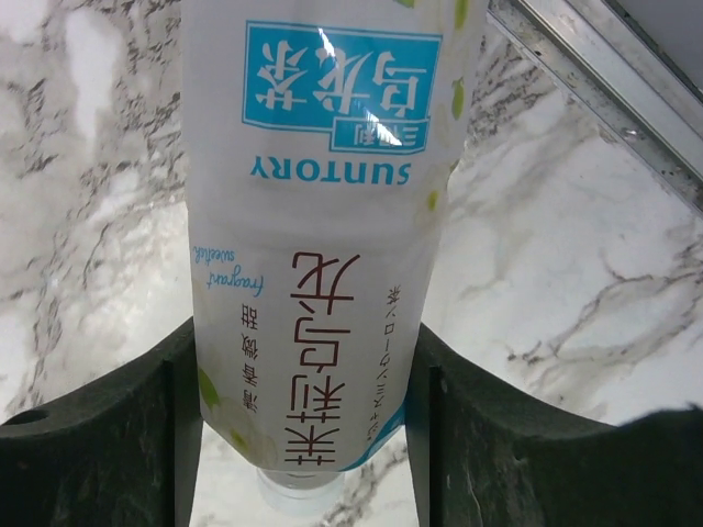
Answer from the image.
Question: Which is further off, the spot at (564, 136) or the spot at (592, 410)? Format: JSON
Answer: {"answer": "spot at (592, 410)"}

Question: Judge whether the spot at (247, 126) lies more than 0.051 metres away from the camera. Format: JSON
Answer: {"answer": true}

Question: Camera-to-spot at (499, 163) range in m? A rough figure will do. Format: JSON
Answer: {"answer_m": 0.17}

